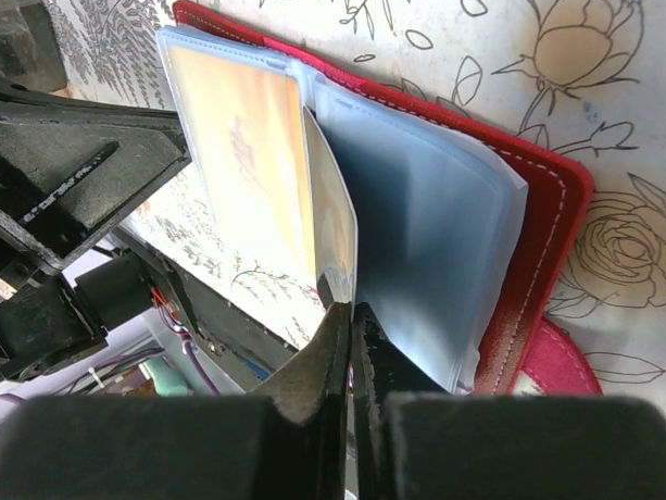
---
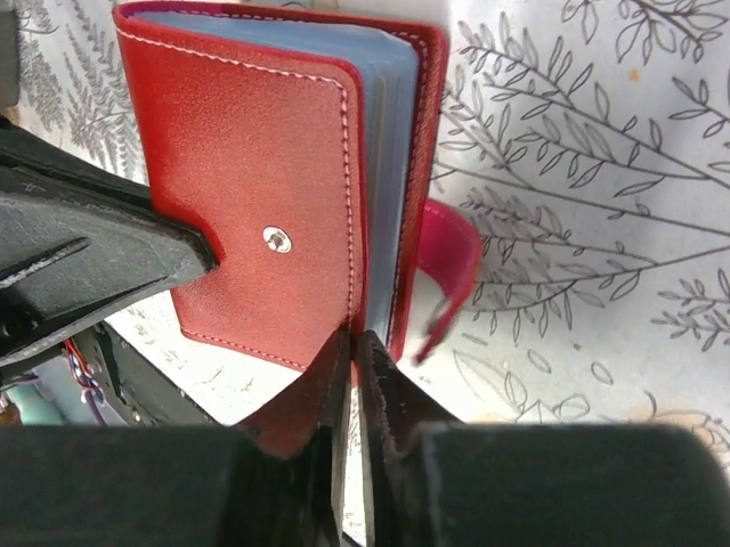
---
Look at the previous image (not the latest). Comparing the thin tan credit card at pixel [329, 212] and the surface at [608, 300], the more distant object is the thin tan credit card at pixel [329, 212].
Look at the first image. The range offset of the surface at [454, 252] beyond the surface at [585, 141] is 2.2cm.
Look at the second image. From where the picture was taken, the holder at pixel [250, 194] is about 12.6cm away.
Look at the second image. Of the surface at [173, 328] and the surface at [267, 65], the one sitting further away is the surface at [173, 328].
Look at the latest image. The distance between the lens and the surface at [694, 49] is 8.4cm.
